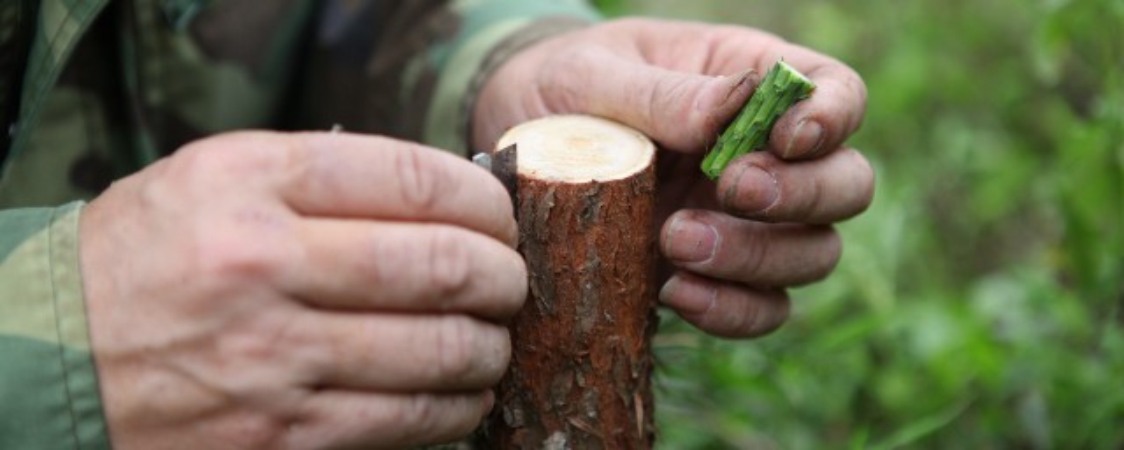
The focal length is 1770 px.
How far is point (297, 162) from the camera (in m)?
0.450
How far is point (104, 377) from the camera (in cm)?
46.1
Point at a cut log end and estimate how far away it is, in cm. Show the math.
Pixel: (578, 150)
Opposite edges: (499, 145), (654, 153)
Size in pixels = sqrt((654 - 499)^2 + (153 - 145)^2) = 155 px
Physical size: about 4.6 cm
Distance from the camera = focal length * physical size / size in pixels = 1770 * 4.6 / 155 = 52.5 cm
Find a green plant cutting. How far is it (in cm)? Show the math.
Pixel: (757, 116)
Opposite edges: (706, 174), (799, 72)
Size in pixels = sqrt((799 - 706)^2 + (174 - 72)^2) = 138 px
Physical size: about 4.0 cm
Distance from the camera = focal length * physical size / size in pixels = 1770 * 4.0 / 138 = 51.3 cm
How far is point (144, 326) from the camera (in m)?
0.454
